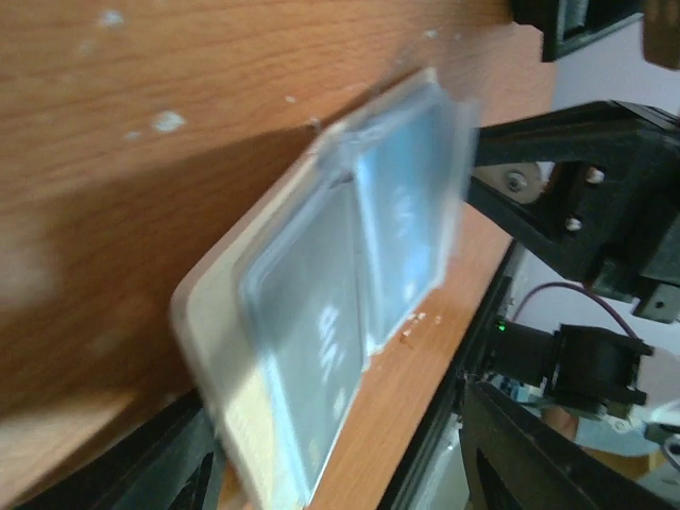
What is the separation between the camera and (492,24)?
0.810ft

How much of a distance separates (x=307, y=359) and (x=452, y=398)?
1.053 ft

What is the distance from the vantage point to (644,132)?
0.14 m

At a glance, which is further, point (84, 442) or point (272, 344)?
point (272, 344)

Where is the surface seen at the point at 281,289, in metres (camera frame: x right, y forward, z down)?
(-0.014, 0.102, 0.008)

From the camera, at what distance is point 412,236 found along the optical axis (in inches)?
6.61

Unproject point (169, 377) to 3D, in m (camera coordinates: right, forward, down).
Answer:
(-0.037, 0.093, 0.027)

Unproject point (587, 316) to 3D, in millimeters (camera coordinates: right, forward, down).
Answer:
(435, 716, 104)

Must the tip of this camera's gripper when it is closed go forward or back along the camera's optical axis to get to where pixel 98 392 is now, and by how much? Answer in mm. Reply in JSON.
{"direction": "back", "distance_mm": 17}

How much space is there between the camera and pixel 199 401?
8.2cm

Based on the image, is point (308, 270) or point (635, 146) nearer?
point (308, 270)

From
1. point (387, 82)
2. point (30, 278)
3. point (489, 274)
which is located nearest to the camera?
point (30, 278)

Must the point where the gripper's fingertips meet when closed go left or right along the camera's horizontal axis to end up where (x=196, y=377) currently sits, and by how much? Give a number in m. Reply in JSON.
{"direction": "left", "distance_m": 0.031}

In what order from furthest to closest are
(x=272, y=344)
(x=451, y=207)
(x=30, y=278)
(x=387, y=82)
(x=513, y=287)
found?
(x=513, y=287)
(x=451, y=207)
(x=387, y=82)
(x=272, y=344)
(x=30, y=278)

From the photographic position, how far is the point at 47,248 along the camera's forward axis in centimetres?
6.5

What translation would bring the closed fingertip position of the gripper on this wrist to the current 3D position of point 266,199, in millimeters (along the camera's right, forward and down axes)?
(-19, 7, -49)

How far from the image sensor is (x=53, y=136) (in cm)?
6.3

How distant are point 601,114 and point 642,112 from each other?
0.01 m

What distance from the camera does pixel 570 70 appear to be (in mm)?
562

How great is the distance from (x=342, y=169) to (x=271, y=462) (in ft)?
0.27

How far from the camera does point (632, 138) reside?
0.471 ft

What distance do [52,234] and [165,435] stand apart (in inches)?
1.46

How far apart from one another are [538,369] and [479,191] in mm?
326

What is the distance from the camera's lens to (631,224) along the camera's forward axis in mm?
156

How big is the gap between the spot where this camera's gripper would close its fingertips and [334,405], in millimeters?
49
